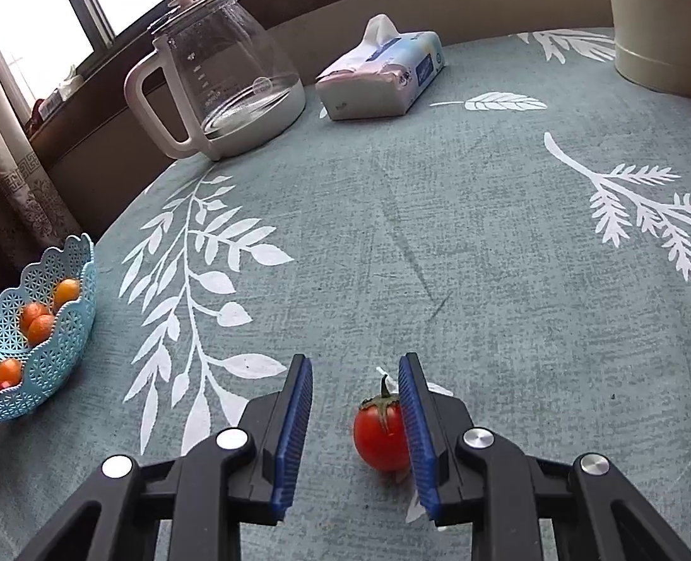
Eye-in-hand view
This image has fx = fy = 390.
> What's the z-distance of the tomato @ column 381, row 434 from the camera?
about 12.3 centimetres
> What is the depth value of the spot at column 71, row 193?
about 88.2 centimetres
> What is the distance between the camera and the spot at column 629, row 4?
about 20.2 centimetres
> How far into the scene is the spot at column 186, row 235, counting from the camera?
about 32.8 centimetres
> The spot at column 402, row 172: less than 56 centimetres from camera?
yes
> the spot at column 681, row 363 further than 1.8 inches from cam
yes
